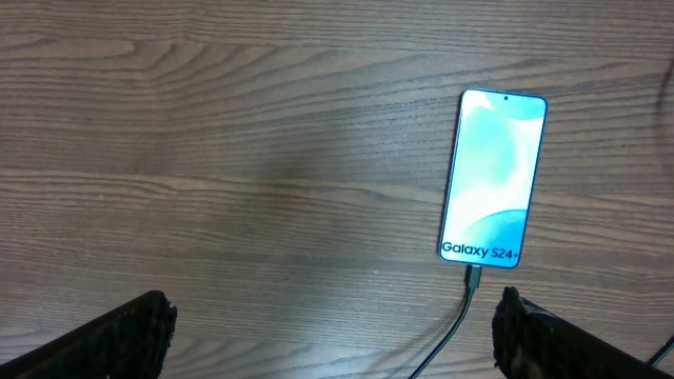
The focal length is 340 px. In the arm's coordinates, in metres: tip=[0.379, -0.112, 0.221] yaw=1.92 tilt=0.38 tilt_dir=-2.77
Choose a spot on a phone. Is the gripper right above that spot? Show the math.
Phone: at (501, 116)
Spot straight below the gripper: (338, 206)
Error right in the image: about 0.143 m
Error up in the image: about 0.084 m
Image right, in the arm's axes = (cos(yaw), sin(yaw)) = (cos(1.92), sin(1.92)) = (-0.342, 0.940)
Image up, in the arm's axes = (-sin(yaw), cos(yaw)) = (-0.940, -0.342)
Move = error right * image right + error up * image up = 0.143 * (-0.342, 0.940) + 0.084 * (-0.940, -0.342) = (-0.128, 0.106) m
New position = tip + move = (0.379, -0.112) + (-0.128, 0.106) = (0.251, -0.006) m
Length of the move = sqrt((-0.128)^2 + 0.106^2) = 0.166 m
Lined up (within 0.02 m)? 0.166 >= 0.02, so no
